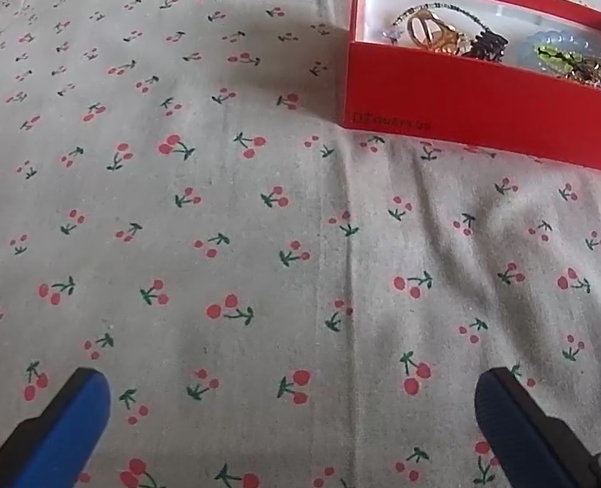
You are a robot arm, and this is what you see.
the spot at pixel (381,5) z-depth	0.219 m
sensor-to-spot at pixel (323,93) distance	0.232 m
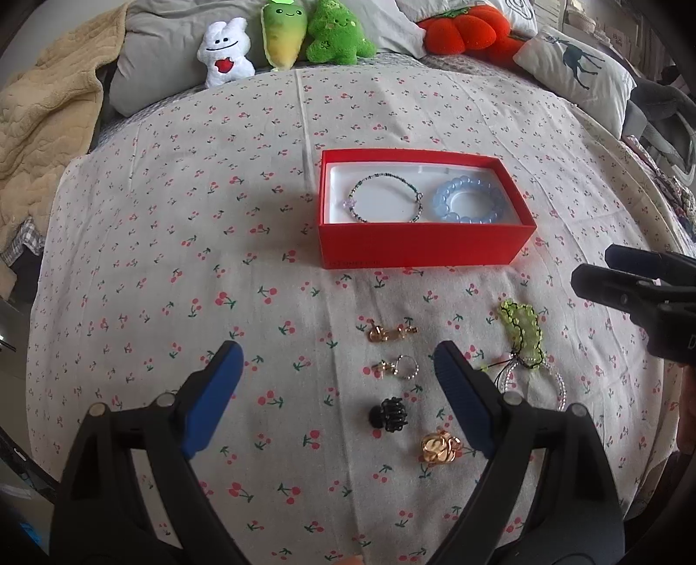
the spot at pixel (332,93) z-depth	0.343 m
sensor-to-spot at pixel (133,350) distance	0.183 m
